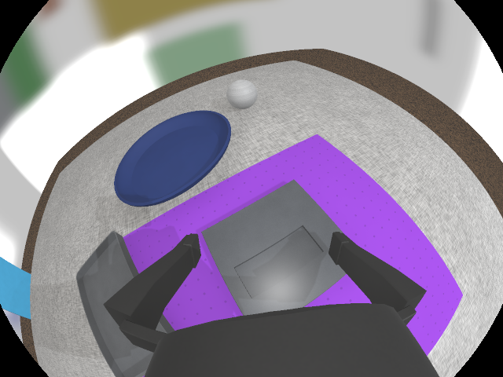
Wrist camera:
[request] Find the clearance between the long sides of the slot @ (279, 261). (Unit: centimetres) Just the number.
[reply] 3.0
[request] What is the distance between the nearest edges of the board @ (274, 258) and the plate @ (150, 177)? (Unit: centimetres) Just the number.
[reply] 4.8
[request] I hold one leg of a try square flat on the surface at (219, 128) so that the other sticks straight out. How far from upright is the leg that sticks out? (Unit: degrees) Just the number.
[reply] 37
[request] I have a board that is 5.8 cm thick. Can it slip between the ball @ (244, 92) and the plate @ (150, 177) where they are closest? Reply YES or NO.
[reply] NO.
